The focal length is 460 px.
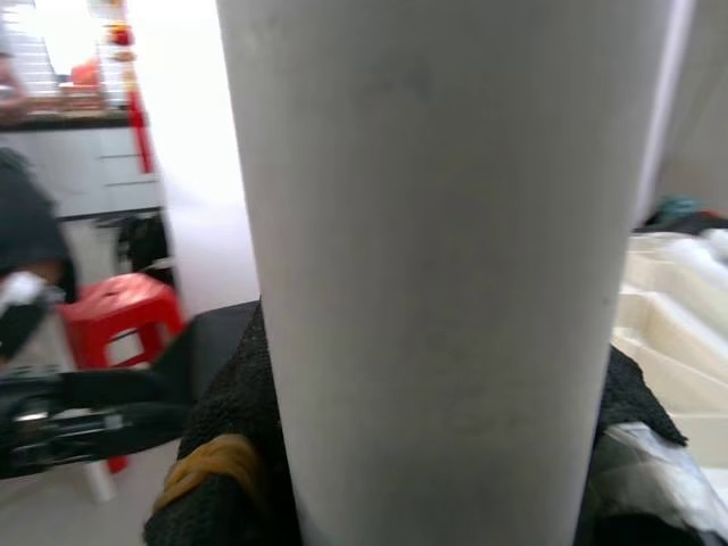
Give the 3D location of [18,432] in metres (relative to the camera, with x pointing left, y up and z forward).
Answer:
(0.170, -0.081, 0.225)

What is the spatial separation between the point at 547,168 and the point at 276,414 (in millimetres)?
44

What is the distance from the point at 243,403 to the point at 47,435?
0.23 m

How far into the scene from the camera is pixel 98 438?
0.24 metres

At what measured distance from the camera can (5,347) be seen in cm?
23.4

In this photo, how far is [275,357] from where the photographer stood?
0.188ft

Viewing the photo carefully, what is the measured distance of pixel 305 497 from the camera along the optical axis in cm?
5.8

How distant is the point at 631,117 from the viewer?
48 mm

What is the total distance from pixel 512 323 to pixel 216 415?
39 mm

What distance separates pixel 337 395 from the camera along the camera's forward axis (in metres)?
0.05

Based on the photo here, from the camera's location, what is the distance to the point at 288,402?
0.06 metres

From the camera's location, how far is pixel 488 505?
55 mm

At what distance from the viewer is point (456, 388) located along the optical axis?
0.172 feet

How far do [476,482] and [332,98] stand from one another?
46 millimetres

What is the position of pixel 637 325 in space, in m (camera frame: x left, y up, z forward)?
(-0.230, -0.049, 0.388)

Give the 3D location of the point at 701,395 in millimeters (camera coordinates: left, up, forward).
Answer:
(-222, -84, 304)

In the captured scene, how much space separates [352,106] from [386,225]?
0.49 inches
